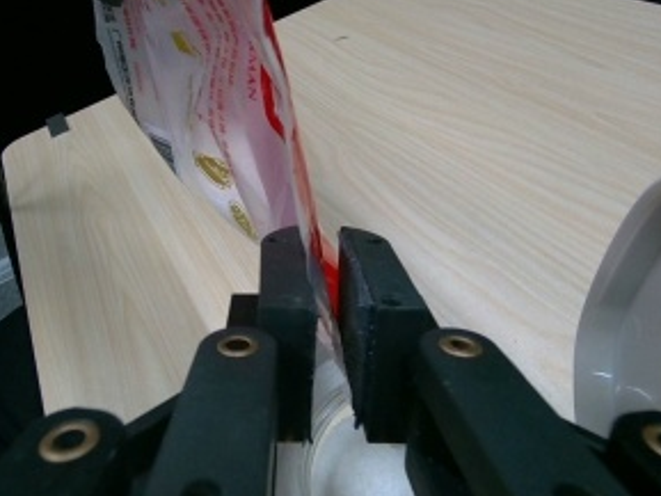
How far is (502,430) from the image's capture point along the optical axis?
57 mm

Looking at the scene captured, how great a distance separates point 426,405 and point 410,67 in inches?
17.52

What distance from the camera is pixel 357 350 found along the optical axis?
0.278ft

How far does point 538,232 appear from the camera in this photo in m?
0.317

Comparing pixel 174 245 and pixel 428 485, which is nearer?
pixel 428 485

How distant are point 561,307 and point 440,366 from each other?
239 millimetres

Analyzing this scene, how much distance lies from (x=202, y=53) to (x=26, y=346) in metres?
0.369

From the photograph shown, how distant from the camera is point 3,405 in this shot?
36.6 cm

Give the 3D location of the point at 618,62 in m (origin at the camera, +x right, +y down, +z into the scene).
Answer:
(0.233, -0.151, 0.425)

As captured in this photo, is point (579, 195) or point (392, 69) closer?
point (579, 195)

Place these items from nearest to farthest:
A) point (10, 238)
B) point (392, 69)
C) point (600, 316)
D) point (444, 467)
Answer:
point (444, 467) → point (600, 316) → point (10, 238) → point (392, 69)

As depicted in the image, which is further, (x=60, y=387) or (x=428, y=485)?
(x=60, y=387)

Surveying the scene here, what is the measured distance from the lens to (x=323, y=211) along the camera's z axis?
0.359 meters

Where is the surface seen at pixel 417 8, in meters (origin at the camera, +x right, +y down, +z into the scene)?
(0.095, -0.266, 0.554)

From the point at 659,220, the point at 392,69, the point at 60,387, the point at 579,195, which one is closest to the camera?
the point at 659,220

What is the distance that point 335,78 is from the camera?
1.581ft

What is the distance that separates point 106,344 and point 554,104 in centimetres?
37.2

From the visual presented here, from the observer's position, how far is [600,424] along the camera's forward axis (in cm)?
13.4

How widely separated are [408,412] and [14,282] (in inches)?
54.29

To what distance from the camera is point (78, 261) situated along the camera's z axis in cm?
36.1

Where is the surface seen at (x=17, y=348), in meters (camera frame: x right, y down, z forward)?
(-0.271, 0.087, 0.404)

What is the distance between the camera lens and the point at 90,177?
1.431 feet
